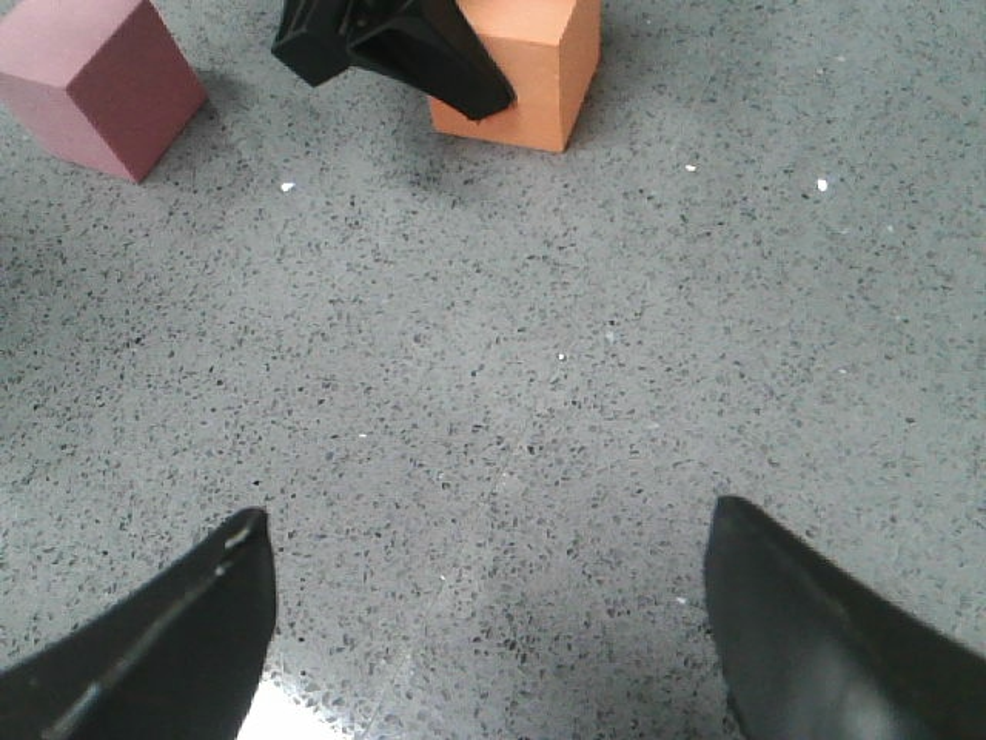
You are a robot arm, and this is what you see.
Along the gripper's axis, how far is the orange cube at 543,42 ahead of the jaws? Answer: 215 mm
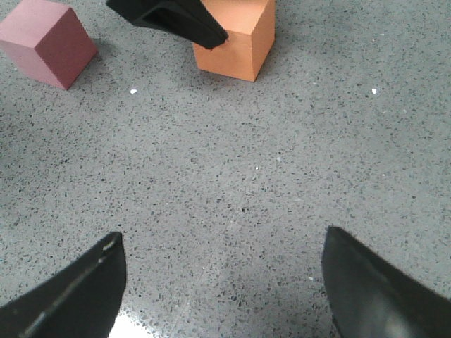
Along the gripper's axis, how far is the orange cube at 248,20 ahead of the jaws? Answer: 226 mm
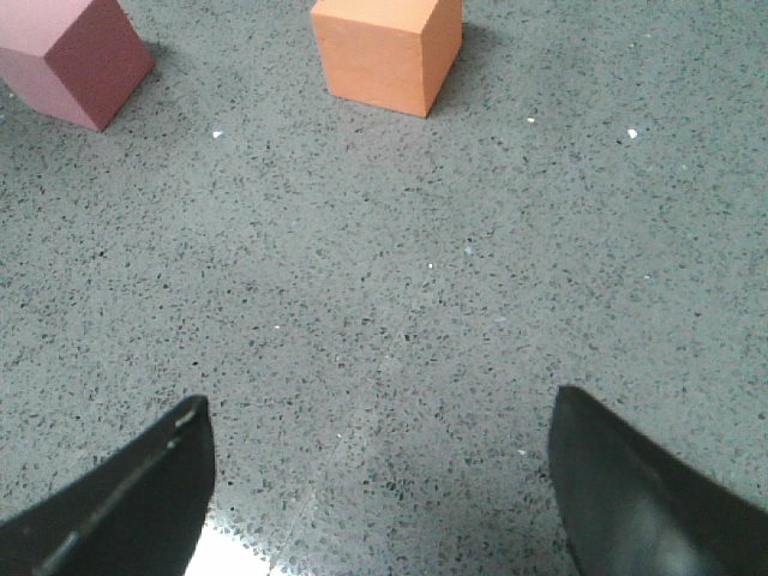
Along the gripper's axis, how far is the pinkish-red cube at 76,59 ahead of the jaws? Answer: 250 mm
